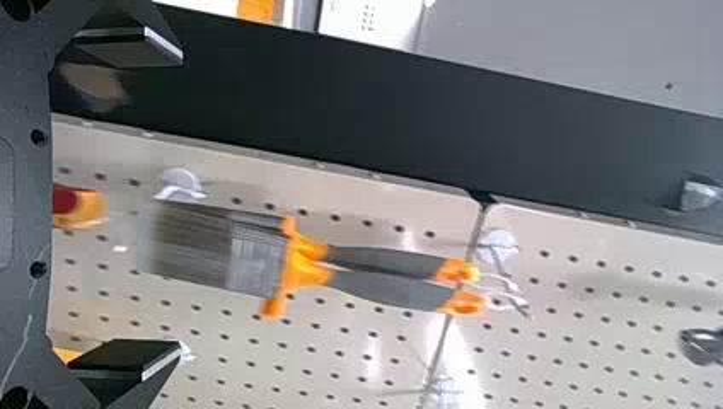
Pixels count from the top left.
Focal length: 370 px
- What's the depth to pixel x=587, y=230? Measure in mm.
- About 340 mm.
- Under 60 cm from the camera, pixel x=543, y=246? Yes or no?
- Yes
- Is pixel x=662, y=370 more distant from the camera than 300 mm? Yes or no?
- Yes
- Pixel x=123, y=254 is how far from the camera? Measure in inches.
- Depth: 13.3 in.
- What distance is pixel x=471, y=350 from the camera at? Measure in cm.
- About 37.9 cm from the camera.
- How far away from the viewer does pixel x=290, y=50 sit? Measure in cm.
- It's roughly 32.1 cm from the lens.
